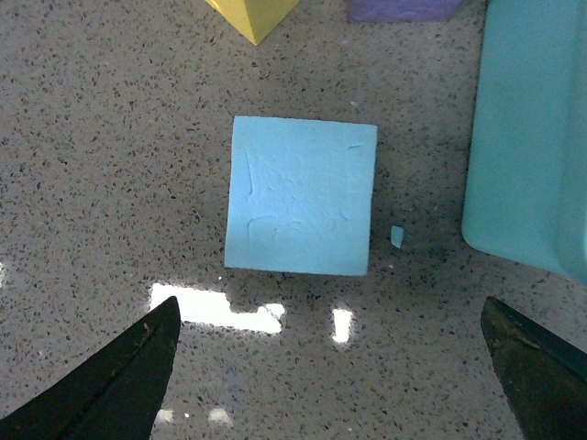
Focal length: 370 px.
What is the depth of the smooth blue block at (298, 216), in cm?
14.7
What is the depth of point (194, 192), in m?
0.200
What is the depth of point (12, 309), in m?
0.200
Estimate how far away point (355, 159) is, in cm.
14.4
